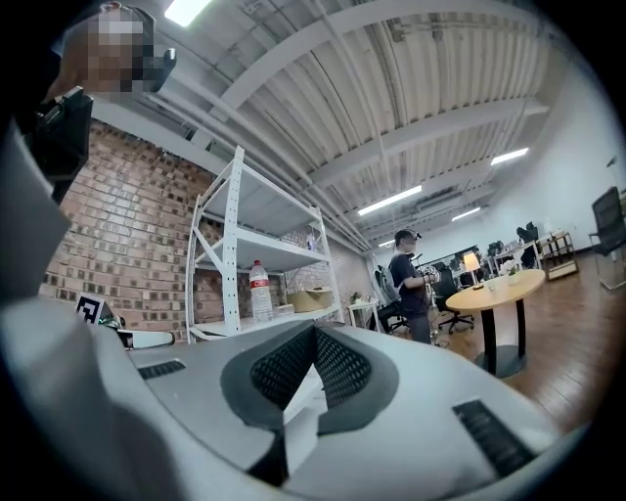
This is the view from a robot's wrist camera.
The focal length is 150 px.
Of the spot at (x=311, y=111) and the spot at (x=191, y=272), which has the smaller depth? Going with the spot at (x=191, y=272).
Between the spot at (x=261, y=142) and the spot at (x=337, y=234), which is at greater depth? The spot at (x=337, y=234) is further away.
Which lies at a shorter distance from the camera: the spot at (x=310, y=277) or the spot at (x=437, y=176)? The closer one is the spot at (x=310, y=277).
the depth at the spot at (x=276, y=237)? It's roughly 1.75 meters from the lens.
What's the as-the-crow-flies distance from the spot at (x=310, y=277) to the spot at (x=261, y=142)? It's about 1.93 meters.
